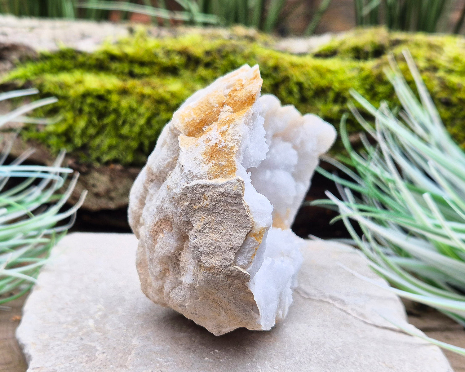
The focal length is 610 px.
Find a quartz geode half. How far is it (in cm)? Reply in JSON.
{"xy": [225, 204], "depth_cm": 21.0}
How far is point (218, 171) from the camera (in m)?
0.213
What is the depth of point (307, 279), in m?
0.302
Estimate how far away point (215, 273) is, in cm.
21.2
